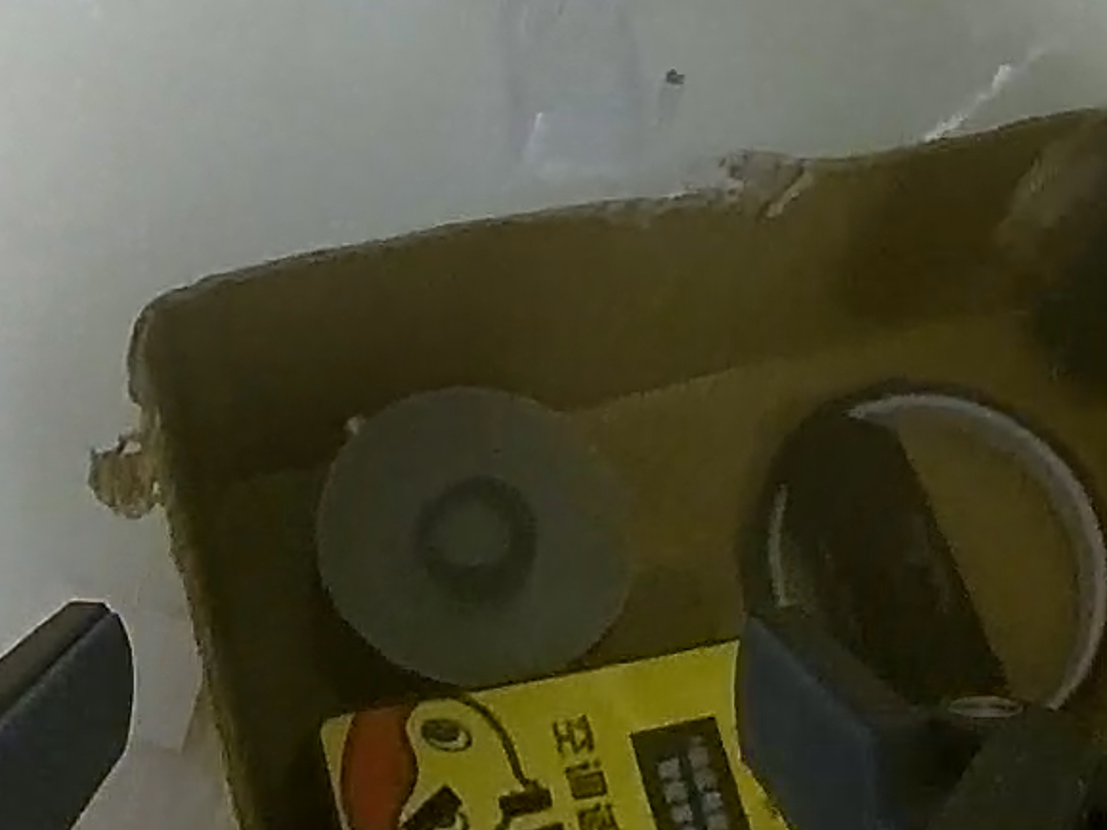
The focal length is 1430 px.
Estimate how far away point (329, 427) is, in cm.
27.4
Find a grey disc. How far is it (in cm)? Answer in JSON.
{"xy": [473, 532], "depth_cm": 25.0}
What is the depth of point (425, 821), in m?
0.207
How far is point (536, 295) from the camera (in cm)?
26.8
